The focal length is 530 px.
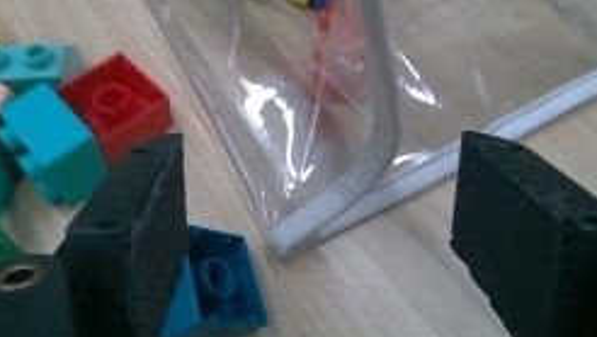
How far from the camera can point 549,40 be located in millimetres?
261

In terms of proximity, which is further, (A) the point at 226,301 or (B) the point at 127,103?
(B) the point at 127,103

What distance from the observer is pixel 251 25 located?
0.248m

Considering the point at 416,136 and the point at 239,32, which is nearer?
the point at 416,136

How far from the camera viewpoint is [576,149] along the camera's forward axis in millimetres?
228

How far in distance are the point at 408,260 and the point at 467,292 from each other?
2.2cm

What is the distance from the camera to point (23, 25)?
236 millimetres

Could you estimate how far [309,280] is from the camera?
18.7 cm

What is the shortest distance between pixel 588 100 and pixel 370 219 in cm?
12.3

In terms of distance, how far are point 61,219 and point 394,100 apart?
0.129 m

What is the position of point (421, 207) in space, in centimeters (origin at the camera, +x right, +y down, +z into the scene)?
(4.7, 1.5, 20.7)

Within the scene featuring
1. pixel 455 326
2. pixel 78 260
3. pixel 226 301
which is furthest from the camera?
pixel 455 326

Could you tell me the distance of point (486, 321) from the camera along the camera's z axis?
186 mm

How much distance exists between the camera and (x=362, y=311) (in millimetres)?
184

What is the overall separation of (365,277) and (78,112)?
12.2cm

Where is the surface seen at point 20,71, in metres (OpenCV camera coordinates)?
(-0.102, -0.035, 0.186)

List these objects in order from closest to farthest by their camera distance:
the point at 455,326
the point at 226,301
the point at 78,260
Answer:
1. the point at 78,260
2. the point at 226,301
3. the point at 455,326

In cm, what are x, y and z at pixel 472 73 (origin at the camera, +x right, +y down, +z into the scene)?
(8.0, -4.4, 24.5)

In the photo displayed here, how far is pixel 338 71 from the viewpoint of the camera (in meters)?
0.237

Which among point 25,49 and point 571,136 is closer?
point 25,49

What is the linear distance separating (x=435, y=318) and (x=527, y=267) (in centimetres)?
11.0

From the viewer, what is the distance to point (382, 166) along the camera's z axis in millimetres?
161

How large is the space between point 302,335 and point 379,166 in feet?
0.206
